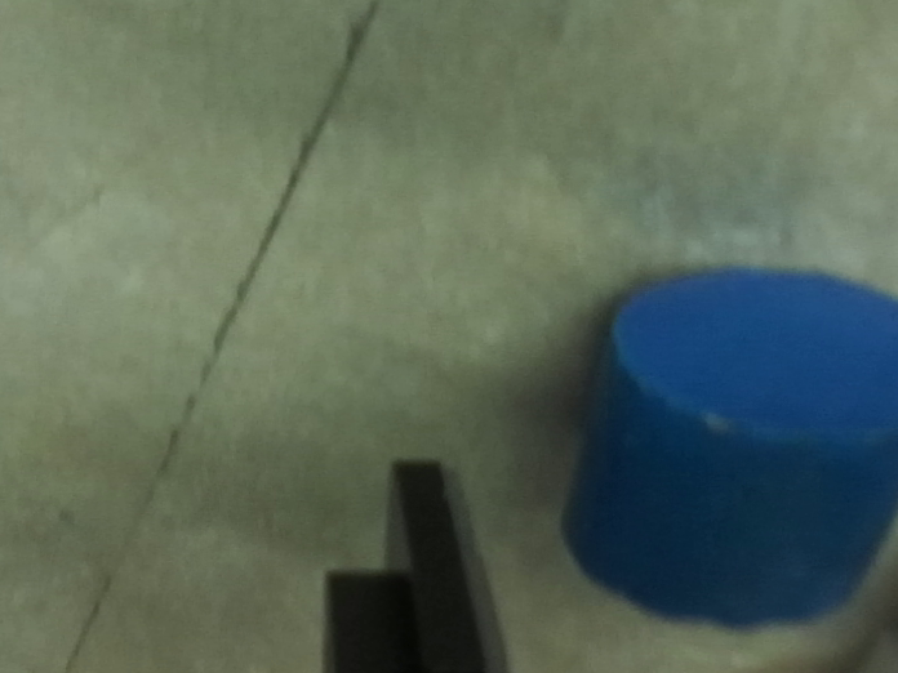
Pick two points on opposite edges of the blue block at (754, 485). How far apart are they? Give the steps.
Physical size ≈ 4.9 cm
Opposite edges: (721, 623), (806, 272)
Size in the image = √((806 − 721)² + (623 − 272)²) = 361 px
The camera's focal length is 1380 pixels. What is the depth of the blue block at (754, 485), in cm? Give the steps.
Depth = focal length × physical size ÷ size in the image = 1380 × 4.9 ÷ 361 = 18.7 cm
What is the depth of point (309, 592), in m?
0.252
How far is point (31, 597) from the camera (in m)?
0.262
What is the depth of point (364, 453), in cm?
22.2
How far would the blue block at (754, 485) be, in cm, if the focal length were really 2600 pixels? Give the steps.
Depth = focal length × physical size ÷ size in the image = 2600 × 4.9 ÷ 361 = 35.3 cm
